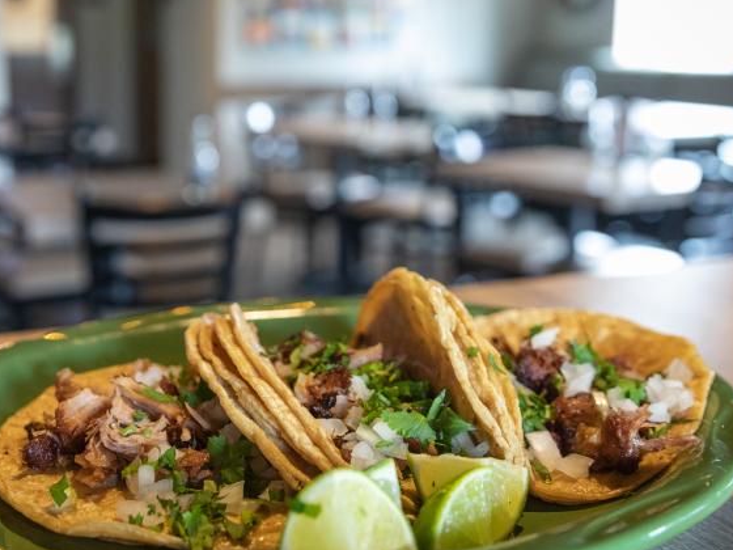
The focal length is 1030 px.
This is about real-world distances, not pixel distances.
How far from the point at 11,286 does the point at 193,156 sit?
5592 millimetres

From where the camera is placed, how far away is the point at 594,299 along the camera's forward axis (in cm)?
145

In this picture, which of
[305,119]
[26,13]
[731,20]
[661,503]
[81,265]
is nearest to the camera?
[661,503]

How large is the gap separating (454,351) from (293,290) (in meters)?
4.85

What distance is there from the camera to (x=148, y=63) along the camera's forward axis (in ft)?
33.7

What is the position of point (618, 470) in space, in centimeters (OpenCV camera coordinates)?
(18, 14, 80)

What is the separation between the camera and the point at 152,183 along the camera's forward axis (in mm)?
4284

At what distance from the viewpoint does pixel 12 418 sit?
0.82 metres

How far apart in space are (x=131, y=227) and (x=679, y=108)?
6187mm

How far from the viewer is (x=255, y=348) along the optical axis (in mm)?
782

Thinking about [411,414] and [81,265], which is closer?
[411,414]

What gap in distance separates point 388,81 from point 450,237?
4428 mm

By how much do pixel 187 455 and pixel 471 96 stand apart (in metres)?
8.54

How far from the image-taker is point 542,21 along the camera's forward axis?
9.64m

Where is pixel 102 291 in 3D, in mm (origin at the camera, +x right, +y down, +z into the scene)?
(-743, 48, 2847)

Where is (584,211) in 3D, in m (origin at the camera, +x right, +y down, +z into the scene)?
(0.90, -0.27, 4.46)

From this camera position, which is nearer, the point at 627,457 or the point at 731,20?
the point at 627,457

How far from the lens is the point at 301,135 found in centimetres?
574

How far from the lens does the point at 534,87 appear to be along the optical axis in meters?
9.49

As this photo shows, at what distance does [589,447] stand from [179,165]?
8839 mm

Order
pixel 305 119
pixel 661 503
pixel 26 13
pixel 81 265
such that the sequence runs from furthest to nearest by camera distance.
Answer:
pixel 26 13
pixel 305 119
pixel 81 265
pixel 661 503

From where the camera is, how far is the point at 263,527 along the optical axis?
0.69m
